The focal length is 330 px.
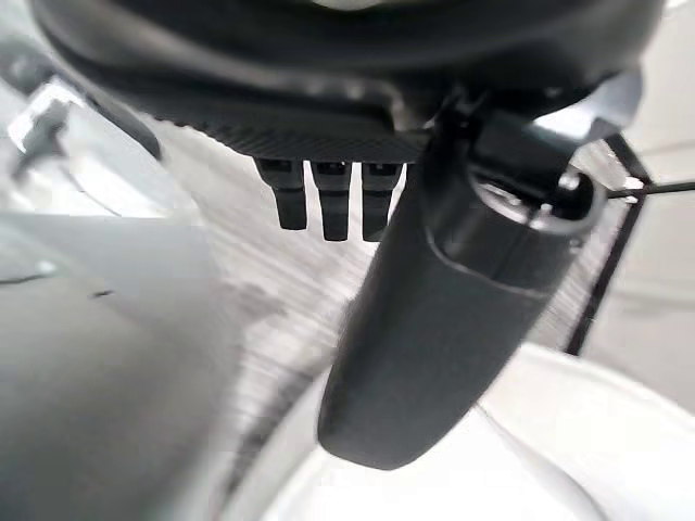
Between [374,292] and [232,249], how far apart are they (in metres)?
0.579

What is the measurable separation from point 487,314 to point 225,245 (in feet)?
1.945

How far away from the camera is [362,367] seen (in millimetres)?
66

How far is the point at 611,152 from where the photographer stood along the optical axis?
95.0cm

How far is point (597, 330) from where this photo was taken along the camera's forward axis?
94.1cm

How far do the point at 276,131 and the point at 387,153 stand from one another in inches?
0.85

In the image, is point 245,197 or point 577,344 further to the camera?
point 577,344

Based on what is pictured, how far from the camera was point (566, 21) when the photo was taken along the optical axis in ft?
0.126

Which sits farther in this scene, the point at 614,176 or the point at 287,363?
the point at 614,176

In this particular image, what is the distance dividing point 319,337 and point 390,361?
619 millimetres

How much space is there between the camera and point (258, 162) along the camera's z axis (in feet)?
0.377

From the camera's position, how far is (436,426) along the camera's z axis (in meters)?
0.071

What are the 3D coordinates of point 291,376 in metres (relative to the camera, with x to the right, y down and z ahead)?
(-0.140, 0.204, 0.644)

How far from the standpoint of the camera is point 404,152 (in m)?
0.064

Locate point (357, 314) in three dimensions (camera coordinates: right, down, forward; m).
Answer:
(-0.001, 0.008, 0.066)

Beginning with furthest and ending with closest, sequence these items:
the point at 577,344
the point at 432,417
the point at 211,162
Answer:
the point at 577,344, the point at 211,162, the point at 432,417

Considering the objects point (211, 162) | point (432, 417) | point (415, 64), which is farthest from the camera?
point (211, 162)

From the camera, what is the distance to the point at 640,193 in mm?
688

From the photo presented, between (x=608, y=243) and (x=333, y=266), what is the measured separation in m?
0.850

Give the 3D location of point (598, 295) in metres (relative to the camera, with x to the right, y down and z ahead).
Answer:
(0.693, 0.070, 0.969)

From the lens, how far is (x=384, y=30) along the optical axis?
4.0 centimetres

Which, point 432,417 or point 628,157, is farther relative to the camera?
point 628,157

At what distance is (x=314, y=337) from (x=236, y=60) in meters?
0.641
